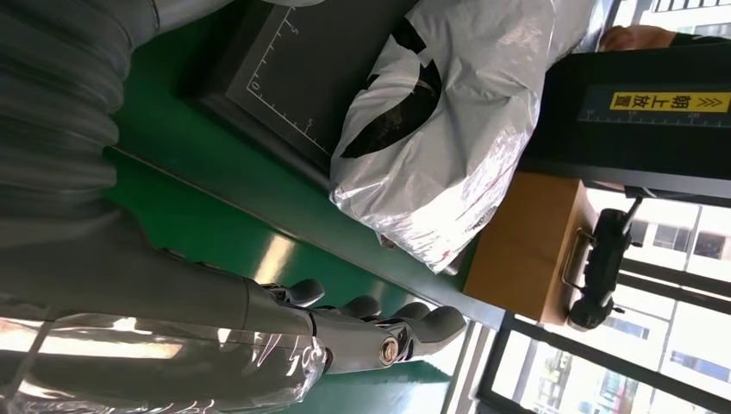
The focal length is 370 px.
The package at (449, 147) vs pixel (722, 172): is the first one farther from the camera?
no
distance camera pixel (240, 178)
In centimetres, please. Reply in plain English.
Pixel (240, 178) is at a depth of 25.3 centimetres.
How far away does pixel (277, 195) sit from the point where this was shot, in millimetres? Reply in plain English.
The distance from the camera to pixel (277, 195) is 278 millimetres.
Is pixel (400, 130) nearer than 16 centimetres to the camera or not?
no
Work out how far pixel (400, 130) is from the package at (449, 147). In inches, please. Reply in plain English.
The 3D distance between pixel (400, 130) and the package at (449, 147) comes to 1.4 inches.
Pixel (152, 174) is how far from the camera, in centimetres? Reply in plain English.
The estimated depth of pixel (152, 174) from the camera is 21.6 centimetres.
